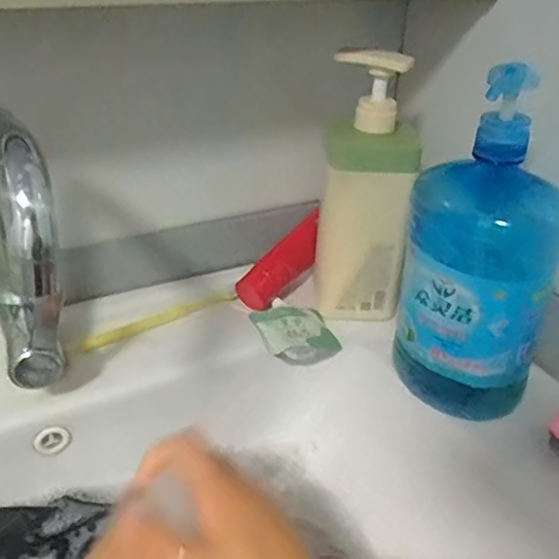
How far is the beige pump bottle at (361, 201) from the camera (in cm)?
54.4
